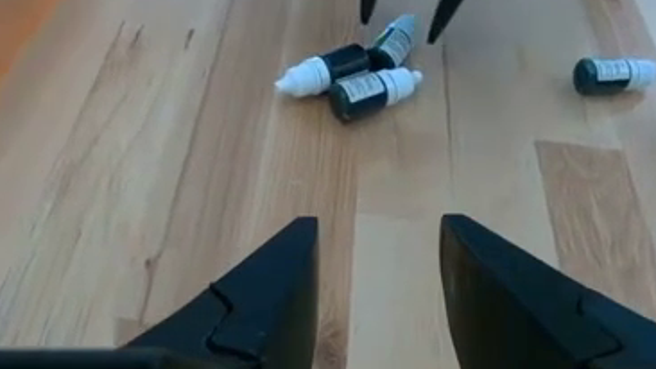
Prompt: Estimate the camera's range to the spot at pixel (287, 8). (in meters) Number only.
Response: 0.329

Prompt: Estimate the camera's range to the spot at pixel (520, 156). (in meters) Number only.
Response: 0.281

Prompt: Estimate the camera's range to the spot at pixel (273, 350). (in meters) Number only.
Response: 0.066

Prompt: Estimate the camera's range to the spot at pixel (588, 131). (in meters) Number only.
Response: 0.296

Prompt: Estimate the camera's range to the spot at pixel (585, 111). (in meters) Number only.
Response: 0.304

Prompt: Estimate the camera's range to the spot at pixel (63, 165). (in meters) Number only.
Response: 0.250

